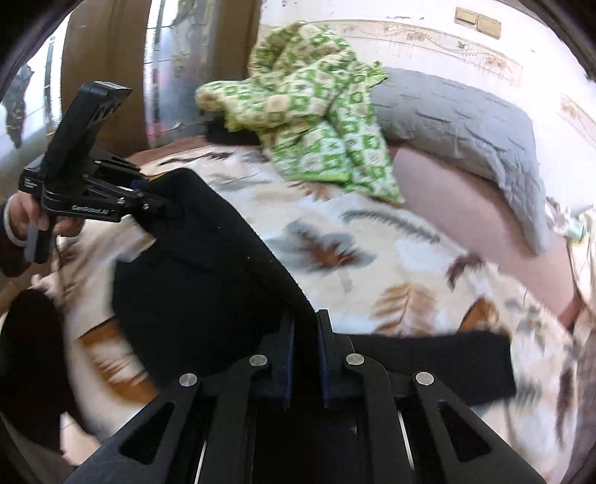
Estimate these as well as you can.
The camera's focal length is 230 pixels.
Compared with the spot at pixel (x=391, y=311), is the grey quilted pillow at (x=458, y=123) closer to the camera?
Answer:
no
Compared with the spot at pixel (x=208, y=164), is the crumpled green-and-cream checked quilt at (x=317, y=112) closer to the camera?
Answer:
yes
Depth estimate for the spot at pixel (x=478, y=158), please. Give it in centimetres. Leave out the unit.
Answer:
34.9
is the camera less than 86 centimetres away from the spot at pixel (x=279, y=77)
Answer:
yes
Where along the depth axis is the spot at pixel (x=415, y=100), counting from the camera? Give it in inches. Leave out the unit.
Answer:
16.0
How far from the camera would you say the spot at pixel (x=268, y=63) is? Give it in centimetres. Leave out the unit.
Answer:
50.1
